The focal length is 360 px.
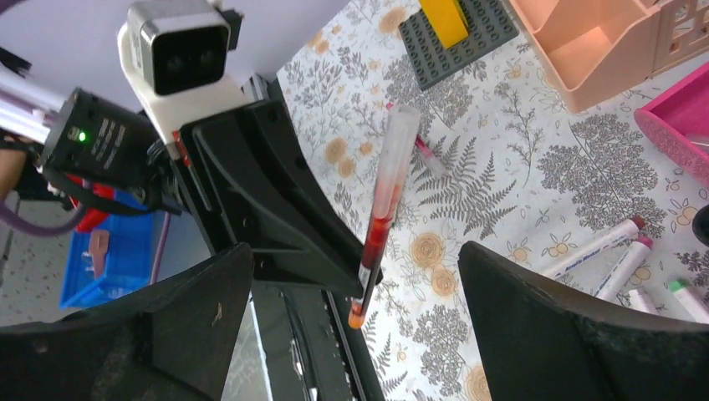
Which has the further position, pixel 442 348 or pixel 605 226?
pixel 442 348

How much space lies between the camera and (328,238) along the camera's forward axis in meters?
0.197

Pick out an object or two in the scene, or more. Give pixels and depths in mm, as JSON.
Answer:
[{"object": "pen", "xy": [381, 222], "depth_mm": 151}]

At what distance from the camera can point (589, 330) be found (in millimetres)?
65

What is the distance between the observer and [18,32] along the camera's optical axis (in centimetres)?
54.2

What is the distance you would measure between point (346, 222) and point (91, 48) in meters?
0.525

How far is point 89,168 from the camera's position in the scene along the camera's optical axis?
0.224m

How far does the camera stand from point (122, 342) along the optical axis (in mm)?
66

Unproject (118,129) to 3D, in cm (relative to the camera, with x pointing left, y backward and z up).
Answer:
(15.3, -22.8, 4.8)

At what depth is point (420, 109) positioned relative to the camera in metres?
0.469

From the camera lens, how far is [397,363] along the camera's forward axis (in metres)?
0.387

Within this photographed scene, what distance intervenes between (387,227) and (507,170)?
0.274 m

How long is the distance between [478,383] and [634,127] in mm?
276

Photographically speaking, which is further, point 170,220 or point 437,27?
point 170,220

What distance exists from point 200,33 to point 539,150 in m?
0.327

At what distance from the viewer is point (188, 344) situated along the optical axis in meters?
0.092

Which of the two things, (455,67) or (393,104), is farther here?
(393,104)

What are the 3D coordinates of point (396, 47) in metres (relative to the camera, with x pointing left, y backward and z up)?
(-0.057, -0.528, 0.231)
